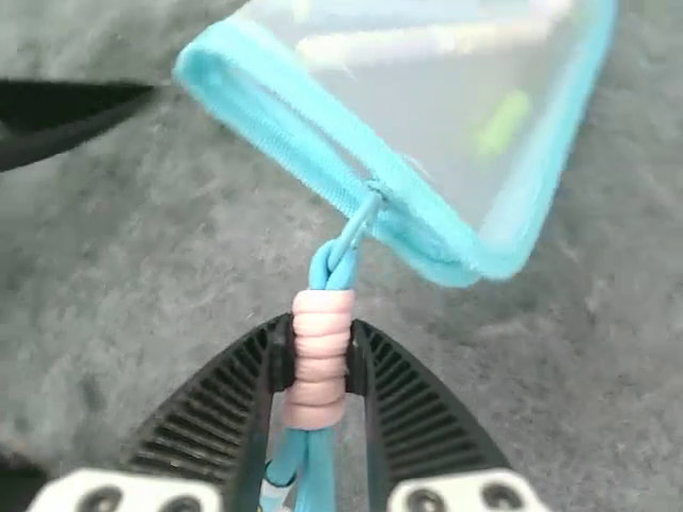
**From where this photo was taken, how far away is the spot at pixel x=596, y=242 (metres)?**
Roughly 0.279 m.

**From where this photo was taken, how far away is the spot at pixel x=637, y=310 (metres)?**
Roughly 0.283 m.

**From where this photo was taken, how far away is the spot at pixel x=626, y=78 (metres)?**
Roughly 0.280 m.

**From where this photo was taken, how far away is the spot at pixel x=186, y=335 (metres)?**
Roughly 0.261 m.

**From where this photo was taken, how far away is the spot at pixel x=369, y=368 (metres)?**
Roughly 0.112 m.

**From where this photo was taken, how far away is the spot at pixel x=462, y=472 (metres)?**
Roughly 0.082 m.

